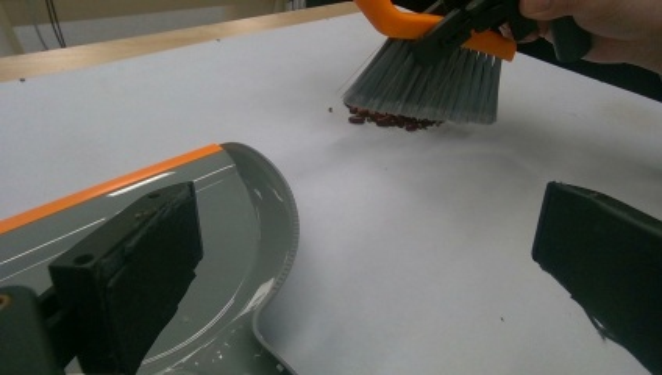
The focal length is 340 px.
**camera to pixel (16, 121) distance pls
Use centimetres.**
Looks like 25.8 centimeters.

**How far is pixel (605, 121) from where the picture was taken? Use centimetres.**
Depth: 40.1 centimeters.

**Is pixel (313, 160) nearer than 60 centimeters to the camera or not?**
yes

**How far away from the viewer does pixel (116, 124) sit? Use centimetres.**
27.1 centimeters or so.

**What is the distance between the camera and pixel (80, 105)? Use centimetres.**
Pixel (80, 105) sits about 28.3 centimeters away.

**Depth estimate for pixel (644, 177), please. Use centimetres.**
Close to 32.2 centimeters.

